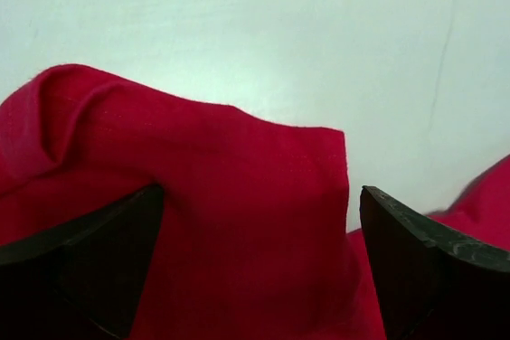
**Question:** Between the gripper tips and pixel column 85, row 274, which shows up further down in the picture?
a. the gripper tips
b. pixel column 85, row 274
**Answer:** b

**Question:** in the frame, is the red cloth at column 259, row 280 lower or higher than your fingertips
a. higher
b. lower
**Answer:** b

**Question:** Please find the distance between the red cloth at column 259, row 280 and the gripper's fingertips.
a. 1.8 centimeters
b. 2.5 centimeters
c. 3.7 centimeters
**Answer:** c

